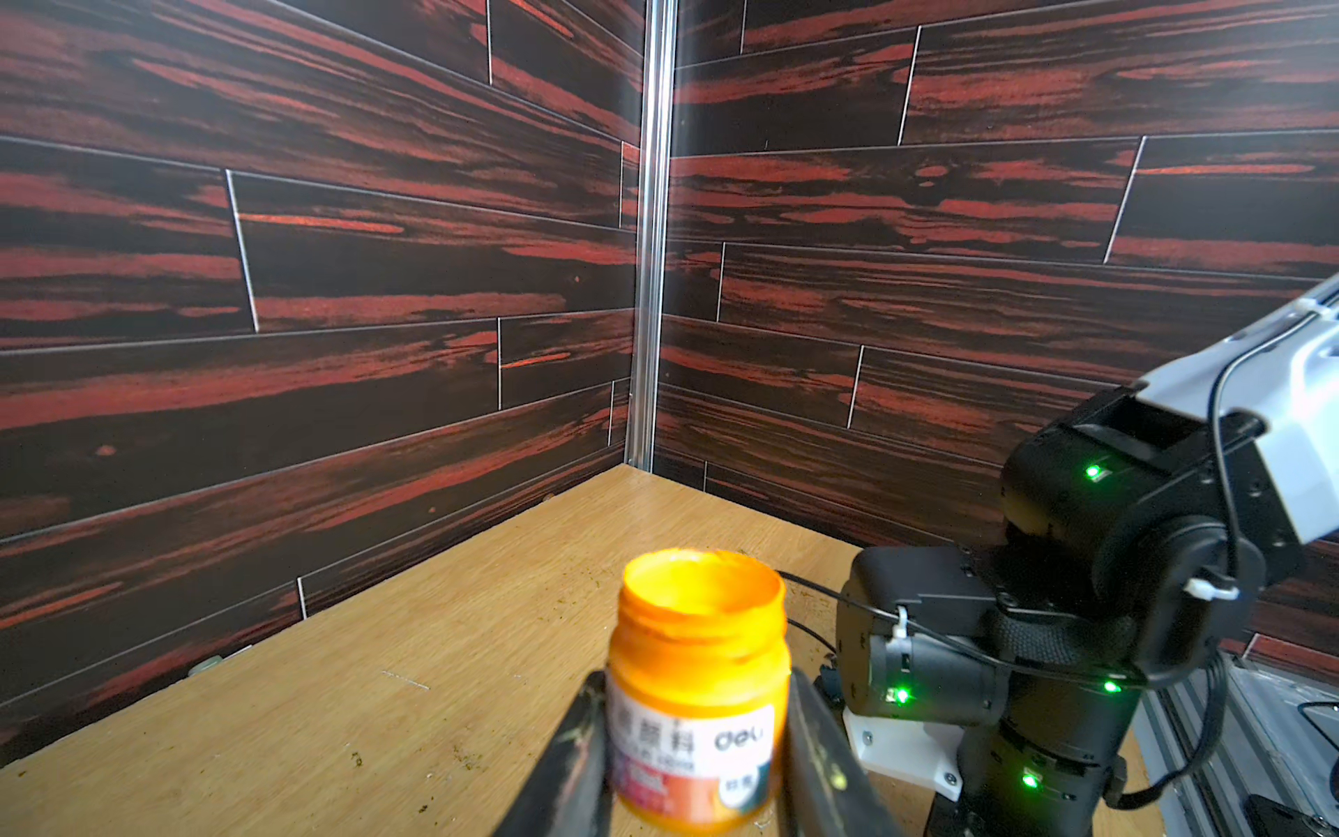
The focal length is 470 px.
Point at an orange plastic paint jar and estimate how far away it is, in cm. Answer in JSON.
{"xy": [699, 655], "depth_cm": 7.0}
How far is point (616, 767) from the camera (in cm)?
7.4
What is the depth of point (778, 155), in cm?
63.1
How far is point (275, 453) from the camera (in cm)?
40.2
